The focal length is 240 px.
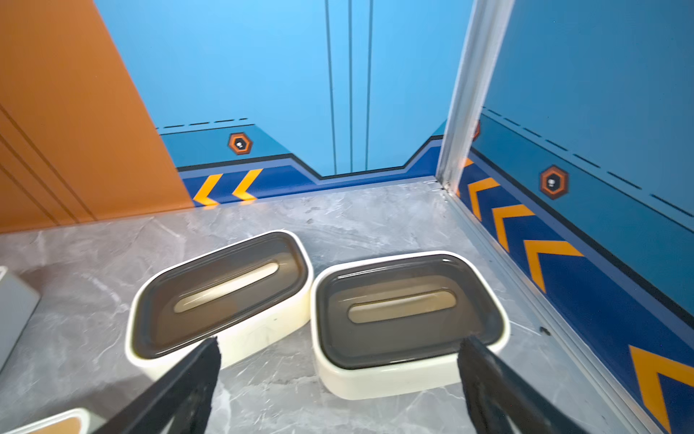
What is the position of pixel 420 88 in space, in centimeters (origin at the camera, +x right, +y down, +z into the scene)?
(16.1, -23.1, 48.7)

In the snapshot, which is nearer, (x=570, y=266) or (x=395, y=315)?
(x=395, y=315)

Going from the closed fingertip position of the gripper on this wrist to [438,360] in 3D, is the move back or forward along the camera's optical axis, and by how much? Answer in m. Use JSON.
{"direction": "forward", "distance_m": 0.132}

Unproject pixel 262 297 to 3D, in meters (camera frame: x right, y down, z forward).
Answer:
(-0.088, 0.091, 0.279)

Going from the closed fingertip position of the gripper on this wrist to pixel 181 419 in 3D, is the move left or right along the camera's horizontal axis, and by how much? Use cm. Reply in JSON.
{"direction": "left", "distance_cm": 4.6}

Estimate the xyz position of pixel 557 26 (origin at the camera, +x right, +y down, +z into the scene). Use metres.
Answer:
(0.287, -0.226, 0.318)

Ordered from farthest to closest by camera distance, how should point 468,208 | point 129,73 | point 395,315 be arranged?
1. point 468,208
2. point 129,73
3. point 395,315

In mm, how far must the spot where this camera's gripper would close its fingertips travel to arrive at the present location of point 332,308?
188

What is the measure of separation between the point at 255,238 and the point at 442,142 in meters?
0.465

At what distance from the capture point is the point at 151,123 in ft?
1.442

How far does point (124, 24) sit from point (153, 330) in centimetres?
40.6

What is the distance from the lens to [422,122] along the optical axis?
1.748 ft

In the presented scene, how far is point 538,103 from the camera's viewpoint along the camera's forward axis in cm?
37.0

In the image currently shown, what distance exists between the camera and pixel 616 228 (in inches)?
11.55

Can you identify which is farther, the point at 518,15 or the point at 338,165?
the point at 338,165

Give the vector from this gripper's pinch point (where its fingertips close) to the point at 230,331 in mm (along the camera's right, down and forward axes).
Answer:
(-114, 64, 156)

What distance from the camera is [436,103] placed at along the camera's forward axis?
1.681ft

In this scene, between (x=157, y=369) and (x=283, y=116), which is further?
(x=283, y=116)

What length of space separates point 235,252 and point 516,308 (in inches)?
15.23

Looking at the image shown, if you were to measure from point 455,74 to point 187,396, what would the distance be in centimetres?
58.1

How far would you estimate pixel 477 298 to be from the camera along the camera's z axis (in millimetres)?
271

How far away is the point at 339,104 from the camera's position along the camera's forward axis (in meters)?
0.480

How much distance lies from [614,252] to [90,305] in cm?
71.2

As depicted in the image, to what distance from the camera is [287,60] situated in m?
0.421

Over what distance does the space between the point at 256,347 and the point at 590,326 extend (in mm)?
440

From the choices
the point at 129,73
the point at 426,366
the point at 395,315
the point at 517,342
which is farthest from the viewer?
the point at 129,73

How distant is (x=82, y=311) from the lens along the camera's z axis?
349mm
